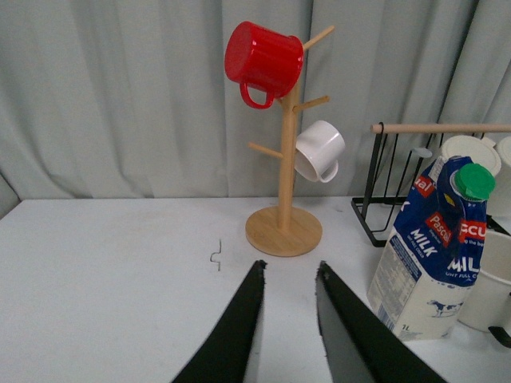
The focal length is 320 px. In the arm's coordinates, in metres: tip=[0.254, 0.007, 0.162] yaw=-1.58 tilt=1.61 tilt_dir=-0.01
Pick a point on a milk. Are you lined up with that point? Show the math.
Milk: at (434, 254)
Spot straight below the gripper: below the image
Gap right in the image ≈ 0.165 m
Gap up in the image ≈ 0.160 m
Image right, in the arm's axes = (cos(yaw), sin(yaw)) = (cos(-1.58), sin(-1.58)) = (-0.009, -1.000)
Image up, in the arm's axes = (-sin(yaw), cos(yaw)) = (1.000, -0.009)
Move = gap right * image right + gap up * image up = 0.165 * (-0.009, -1.000) + 0.160 * (1.000, -0.009) = (0.159, -0.166) m
Goal = tip + move = (0.254, 0.007) + (0.159, -0.166) = (0.413, -0.159) m
Length of the move = sqrt(0.159^2 + (-0.166)^2) = 0.230 m
Lined up (within 0.02 m)? 0.230 >= 0.02, so no
